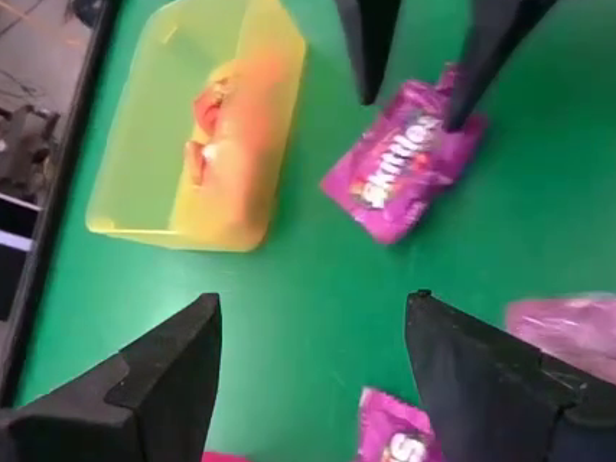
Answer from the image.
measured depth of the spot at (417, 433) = 0.205 meters
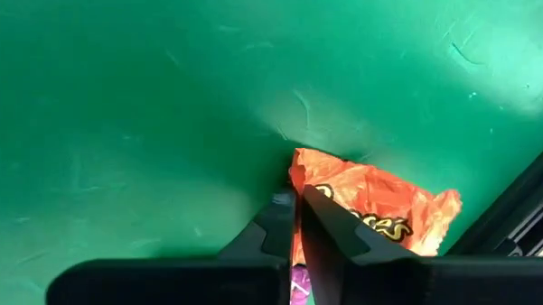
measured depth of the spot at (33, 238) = 0.086 meters
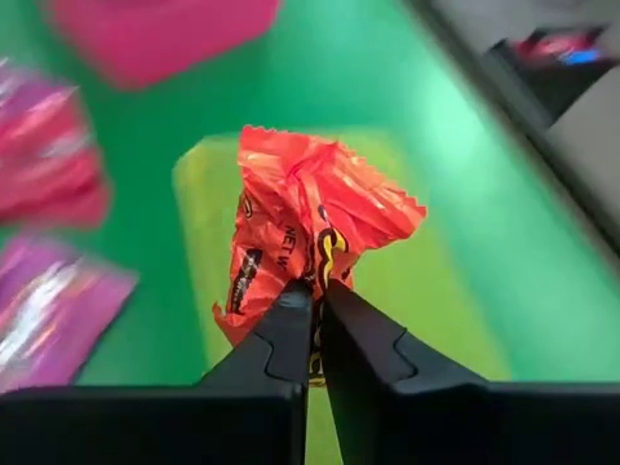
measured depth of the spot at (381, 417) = 0.064 meters
